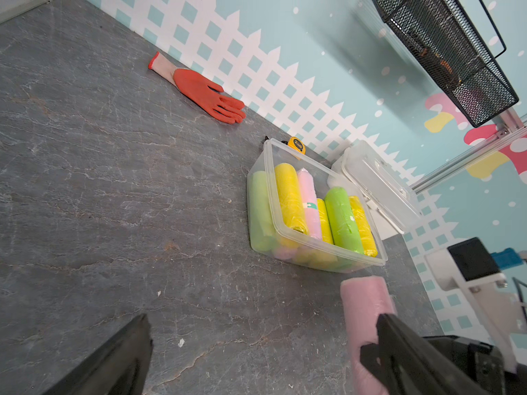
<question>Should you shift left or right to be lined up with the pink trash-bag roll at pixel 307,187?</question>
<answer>right</answer>
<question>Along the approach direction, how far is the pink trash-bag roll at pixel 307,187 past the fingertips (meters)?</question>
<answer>approximately 0.329 m</answer>
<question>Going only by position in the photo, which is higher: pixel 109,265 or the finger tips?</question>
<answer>pixel 109,265</answer>
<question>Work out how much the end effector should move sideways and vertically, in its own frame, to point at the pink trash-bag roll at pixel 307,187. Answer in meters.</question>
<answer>right by 0.086 m, down by 0.086 m</answer>
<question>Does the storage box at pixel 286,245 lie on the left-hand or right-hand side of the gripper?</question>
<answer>right</answer>
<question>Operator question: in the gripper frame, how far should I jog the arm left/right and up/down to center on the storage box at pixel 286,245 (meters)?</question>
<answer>right by 0.040 m, down by 0.134 m</answer>
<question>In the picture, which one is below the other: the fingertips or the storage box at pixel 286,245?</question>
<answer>the fingertips</answer>
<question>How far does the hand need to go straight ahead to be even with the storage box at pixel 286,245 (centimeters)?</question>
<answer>approximately 22.9 cm</answer>
